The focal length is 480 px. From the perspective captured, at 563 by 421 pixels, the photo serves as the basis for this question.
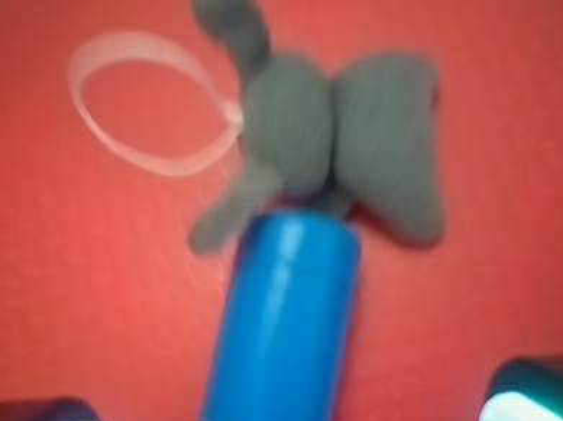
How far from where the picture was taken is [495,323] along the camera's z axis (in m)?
0.135

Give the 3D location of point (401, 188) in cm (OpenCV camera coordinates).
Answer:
(3.1, -0.6, 12.3)

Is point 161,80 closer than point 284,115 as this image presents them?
No

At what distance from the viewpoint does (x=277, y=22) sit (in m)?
0.170

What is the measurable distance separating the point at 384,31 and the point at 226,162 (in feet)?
0.227

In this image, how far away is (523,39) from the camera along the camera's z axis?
0.159m

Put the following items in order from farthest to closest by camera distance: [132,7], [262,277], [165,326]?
[132,7], [165,326], [262,277]

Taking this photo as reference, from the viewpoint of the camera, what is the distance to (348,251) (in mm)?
117

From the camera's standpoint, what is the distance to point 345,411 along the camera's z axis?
132 millimetres

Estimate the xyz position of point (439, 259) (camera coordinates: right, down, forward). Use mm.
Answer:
(48, 14, 142)

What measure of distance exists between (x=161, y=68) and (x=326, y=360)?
115 millimetres

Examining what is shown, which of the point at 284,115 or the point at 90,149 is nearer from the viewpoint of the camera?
the point at 284,115

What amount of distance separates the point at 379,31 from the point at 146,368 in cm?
13.3

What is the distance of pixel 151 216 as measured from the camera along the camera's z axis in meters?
0.156

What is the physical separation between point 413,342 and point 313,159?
63mm

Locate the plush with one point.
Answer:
[346, 146]

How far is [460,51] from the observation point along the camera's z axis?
0.159 m

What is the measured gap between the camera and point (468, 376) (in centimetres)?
13.2
